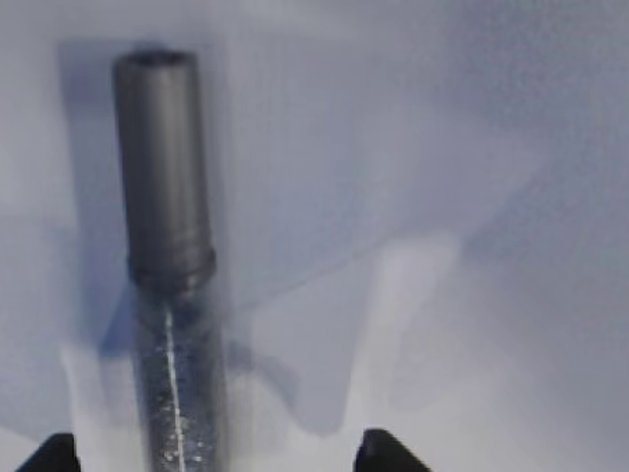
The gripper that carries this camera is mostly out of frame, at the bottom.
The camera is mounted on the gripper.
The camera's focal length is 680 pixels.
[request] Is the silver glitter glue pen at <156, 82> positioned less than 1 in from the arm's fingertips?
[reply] No.
